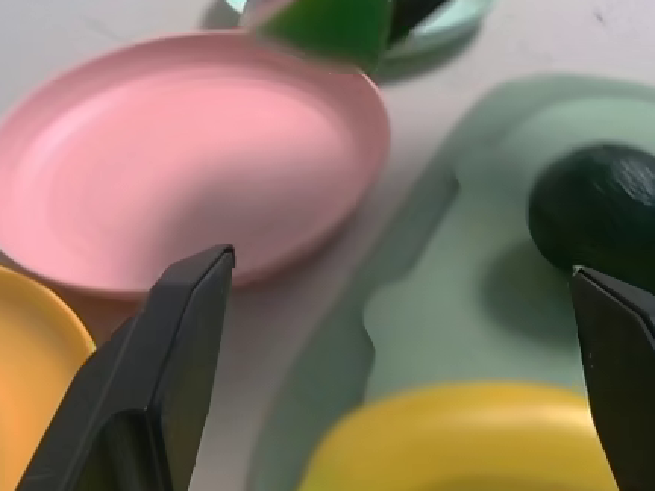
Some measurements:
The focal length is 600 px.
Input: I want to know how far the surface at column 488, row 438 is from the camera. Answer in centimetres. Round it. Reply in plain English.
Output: The range from the camera to the surface at column 488, row 438 is 18 cm.
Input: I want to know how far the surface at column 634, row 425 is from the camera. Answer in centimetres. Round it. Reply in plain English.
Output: The range from the camera to the surface at column 634, row 425 is 9 cm.
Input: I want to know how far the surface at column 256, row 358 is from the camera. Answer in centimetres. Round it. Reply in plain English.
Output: The range from the camera to the surface at column 256, row 358 is 24 cm.
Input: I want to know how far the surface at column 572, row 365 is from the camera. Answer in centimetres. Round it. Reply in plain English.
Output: The range from the camera to the surface at column 572, row 365 is 22 cm.
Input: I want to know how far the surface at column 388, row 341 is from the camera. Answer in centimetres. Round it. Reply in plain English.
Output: The range from the camera to the surface at column 388, row 341 is 24 cm.
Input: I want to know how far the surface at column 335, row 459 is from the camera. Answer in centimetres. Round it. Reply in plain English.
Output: The range from the camera to the surface at column 335, row 459 is 18 cm.
